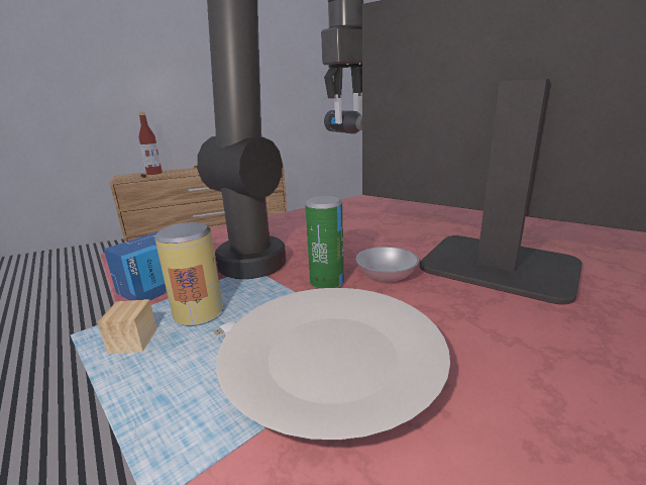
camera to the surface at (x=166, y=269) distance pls Approx. 44.8 cm.
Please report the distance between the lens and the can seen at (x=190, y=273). Approx. 44.6 cm.
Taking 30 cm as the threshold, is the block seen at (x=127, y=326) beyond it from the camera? Yes.
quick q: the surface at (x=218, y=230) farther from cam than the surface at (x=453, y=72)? Yes.
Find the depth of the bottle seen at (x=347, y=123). Approx. 77.0 cm.
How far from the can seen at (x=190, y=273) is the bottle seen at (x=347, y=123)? Approx. 48.1 cm.
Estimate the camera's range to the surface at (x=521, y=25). Approx. 48.2 cm.
